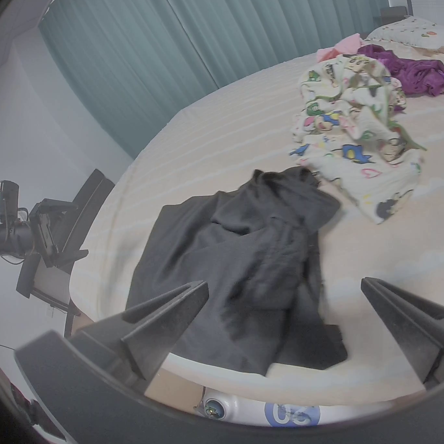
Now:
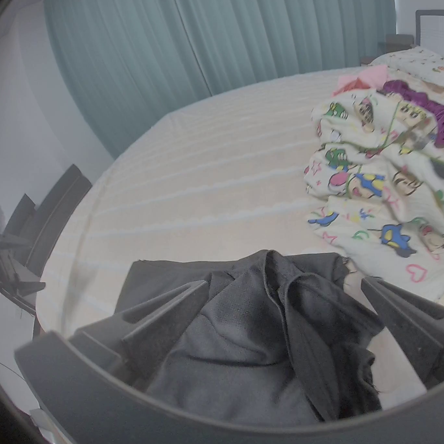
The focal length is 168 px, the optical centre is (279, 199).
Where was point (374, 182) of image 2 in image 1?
[331, 115]
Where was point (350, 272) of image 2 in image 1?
[318, 182]
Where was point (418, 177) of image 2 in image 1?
[361, 103]
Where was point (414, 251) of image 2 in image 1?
[373, 162]
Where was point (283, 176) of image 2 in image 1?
[276, 133]
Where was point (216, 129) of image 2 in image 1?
[225, 113]
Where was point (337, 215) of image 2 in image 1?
[308, 144]
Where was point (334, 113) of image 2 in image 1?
[312, 79]
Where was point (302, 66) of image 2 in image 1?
[301, 50]
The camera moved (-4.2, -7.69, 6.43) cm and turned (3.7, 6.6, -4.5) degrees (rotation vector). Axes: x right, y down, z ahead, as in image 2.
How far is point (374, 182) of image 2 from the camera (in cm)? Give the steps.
Same point in image 1: (331, 115)
Lens distortion: too large to triangulate
Depth ≈ 15.6 cm
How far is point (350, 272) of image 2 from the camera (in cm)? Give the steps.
Same point in image 1: (318, 182)
Lens distortion: too large to triangulate
Depth ≈ 15.4 cm
